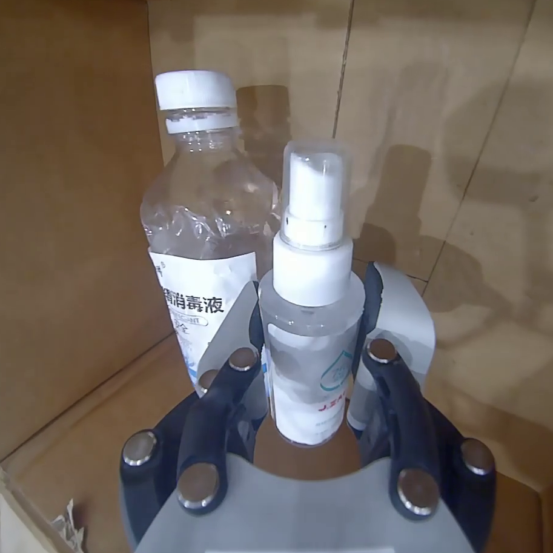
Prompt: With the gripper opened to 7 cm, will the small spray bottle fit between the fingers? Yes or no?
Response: Yes

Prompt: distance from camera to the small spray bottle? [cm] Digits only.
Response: 8.9

